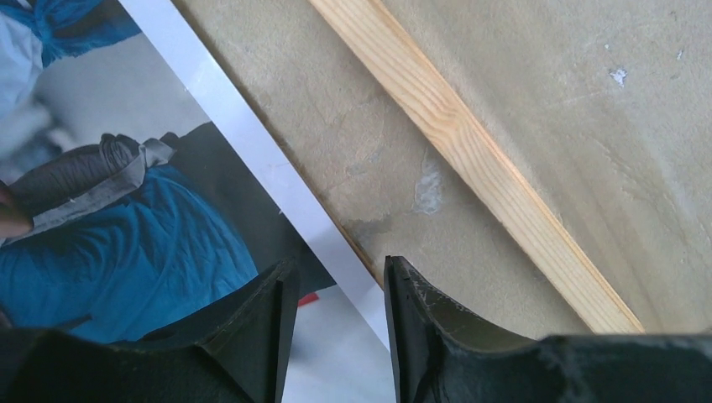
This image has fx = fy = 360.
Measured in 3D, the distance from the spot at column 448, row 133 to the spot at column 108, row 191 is one hundred forty-four millimetres.
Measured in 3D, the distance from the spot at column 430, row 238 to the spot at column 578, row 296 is sixty-six millimetres.
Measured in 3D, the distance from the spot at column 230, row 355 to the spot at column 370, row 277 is one hundred millimetres.
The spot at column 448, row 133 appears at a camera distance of one hundred twenty-nine millimetres.
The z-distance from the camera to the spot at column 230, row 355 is seventy millimetres.
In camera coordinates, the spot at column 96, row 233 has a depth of one hundred sixty-one millimetres.
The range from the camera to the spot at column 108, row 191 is one hundred fifty-five millimetres.
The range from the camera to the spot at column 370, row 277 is one hundred sixty-six millimetres.
